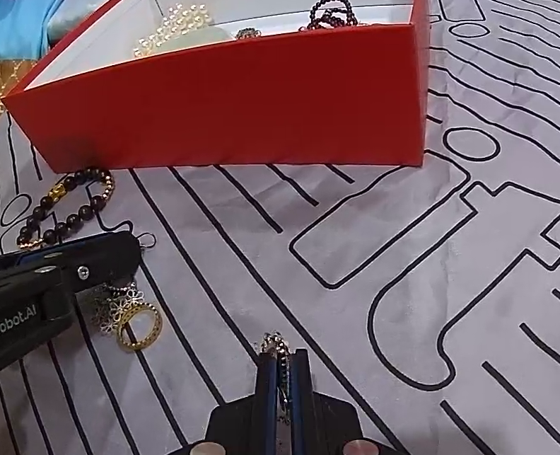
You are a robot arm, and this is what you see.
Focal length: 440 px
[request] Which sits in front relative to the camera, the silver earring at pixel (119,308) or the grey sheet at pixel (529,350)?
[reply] The grey sheet.
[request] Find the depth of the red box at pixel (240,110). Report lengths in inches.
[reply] 7.2 in.
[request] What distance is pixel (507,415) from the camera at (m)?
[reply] 0.111 m.
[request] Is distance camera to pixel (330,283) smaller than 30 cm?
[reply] Yes.
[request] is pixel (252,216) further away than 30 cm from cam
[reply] No.
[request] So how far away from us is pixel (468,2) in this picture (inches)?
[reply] 10.6 in.
